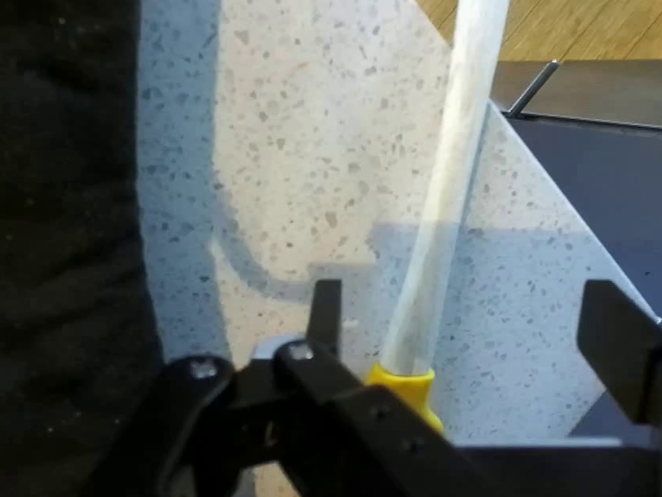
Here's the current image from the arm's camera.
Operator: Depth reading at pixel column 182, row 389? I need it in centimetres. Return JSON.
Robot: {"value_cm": 10.8}
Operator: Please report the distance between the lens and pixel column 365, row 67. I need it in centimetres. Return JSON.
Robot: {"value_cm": 20.1}
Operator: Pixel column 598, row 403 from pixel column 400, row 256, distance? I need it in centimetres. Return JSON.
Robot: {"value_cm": 14.0}
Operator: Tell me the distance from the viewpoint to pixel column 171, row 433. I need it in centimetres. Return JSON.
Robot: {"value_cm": 9.6}
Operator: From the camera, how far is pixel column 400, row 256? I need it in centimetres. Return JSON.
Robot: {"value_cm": 22.8}
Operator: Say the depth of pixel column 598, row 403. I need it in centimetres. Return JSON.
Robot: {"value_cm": 28.4}
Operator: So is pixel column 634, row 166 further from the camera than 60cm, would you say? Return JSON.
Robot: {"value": false}
